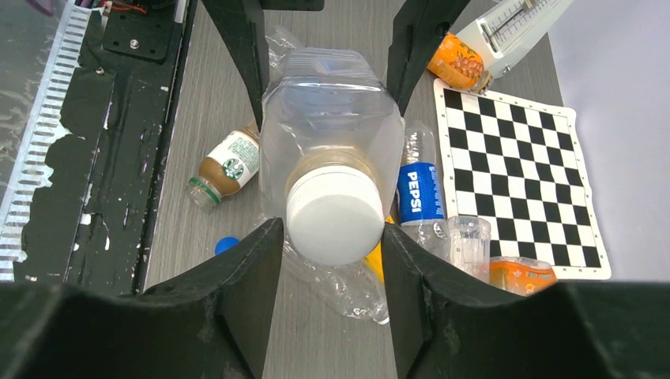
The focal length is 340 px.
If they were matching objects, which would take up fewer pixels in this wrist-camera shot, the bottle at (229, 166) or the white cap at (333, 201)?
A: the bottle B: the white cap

A

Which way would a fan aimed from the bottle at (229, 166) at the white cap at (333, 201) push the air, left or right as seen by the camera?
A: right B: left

A

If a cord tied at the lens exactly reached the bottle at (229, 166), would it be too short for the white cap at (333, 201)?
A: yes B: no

B

